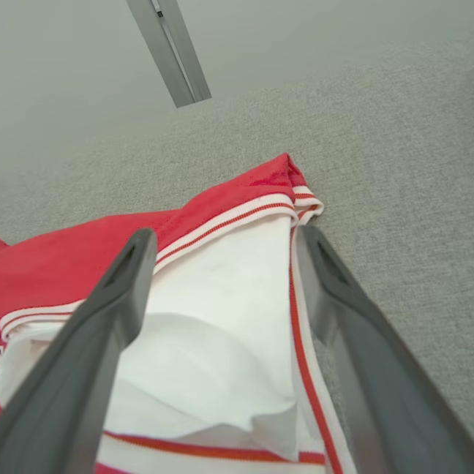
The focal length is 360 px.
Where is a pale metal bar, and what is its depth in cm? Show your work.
Pixel: (152, 20)
Edge pixels: (139, 30), (180, 11)
Size in the image = sqrt((180 - 139)^2 + (30 - 11)^2) = 45 px
Actual size ≈ 7.7 cm
Distance = focal length * actual size / size in the image = 360 * 7.7 / 45 = 61.6 cm
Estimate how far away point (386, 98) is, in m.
0.264
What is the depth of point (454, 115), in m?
0.224
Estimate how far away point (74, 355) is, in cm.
6.8
